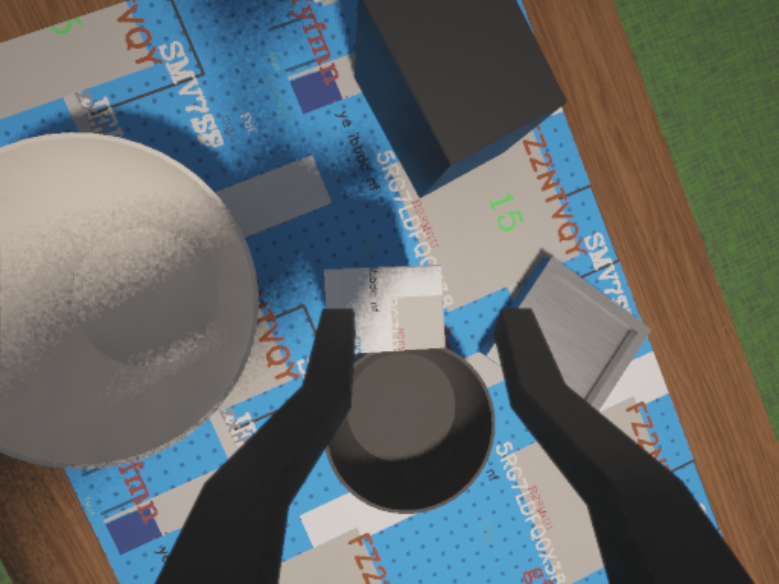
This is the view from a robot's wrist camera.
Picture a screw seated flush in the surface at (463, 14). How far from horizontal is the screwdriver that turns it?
approximately 90°

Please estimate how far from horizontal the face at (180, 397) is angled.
approximately 58°

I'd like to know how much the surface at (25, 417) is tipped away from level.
approximately 66°

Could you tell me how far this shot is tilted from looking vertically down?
approximately 6°

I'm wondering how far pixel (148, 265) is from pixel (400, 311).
approximately 7.2 inches

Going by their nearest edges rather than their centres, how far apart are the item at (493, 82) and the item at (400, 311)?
approximately 2.0 inches

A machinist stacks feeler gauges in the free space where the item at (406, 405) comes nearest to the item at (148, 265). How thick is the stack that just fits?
approximately 2.1 inches

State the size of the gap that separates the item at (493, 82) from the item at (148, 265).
approximately 4.3 inches

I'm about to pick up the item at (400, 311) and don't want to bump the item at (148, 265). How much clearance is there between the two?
approximately 1.4 inches

